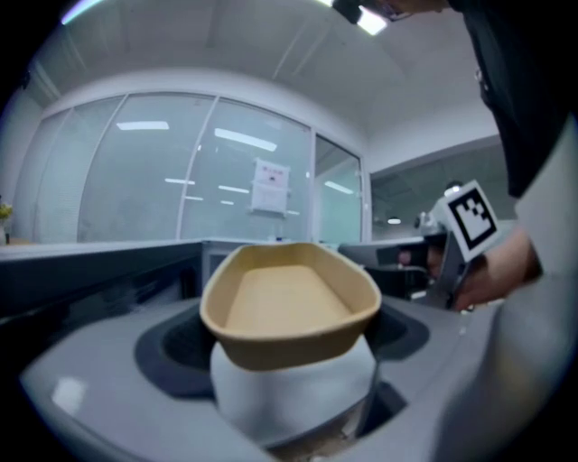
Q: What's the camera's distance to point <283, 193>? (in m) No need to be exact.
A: about 1.17 m
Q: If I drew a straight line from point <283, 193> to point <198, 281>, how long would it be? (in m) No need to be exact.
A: about 1.05 m
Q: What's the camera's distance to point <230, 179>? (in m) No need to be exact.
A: about 0.97 m
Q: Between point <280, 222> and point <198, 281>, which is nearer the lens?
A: point <198, 281>
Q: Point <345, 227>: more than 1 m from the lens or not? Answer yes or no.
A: yes
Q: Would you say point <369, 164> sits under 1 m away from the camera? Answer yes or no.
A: no
